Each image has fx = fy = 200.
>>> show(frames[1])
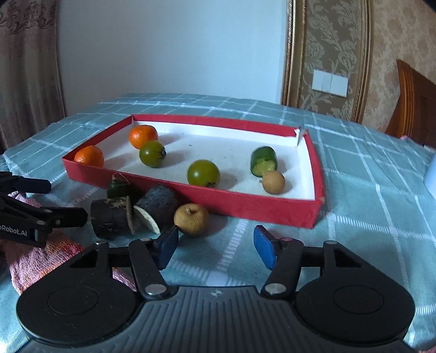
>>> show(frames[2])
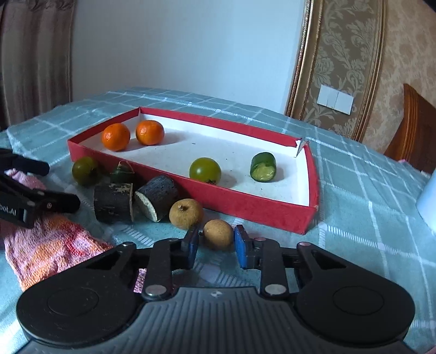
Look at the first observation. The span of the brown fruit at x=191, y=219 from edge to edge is 2.9 cm.
